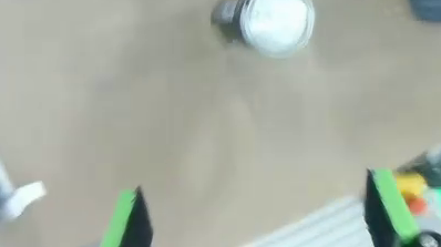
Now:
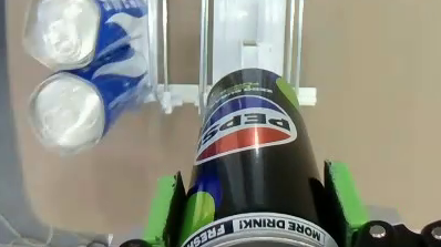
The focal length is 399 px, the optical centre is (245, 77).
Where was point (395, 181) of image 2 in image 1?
[155, 231]
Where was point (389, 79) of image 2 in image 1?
[96, 152]
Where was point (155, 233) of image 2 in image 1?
on the gripper
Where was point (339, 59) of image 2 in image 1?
[45, 153]
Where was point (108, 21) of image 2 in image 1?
out of view
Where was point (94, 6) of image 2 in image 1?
out of view
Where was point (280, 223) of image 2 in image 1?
out of view
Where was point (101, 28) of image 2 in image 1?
out of view
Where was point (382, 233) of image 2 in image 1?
on the gripper
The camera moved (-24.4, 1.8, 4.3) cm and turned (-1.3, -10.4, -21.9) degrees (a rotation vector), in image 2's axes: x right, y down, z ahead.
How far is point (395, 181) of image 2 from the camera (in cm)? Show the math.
Same point in image 1: (155, 231)
Lens distortion: too large to triangulate
Estimated depth ~ 40.5 cm
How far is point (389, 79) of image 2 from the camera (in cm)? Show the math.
Same point in image 1: (96, 152)
Lens distortion: too large to triangulate
Estimated depth ~ 38.1 cm
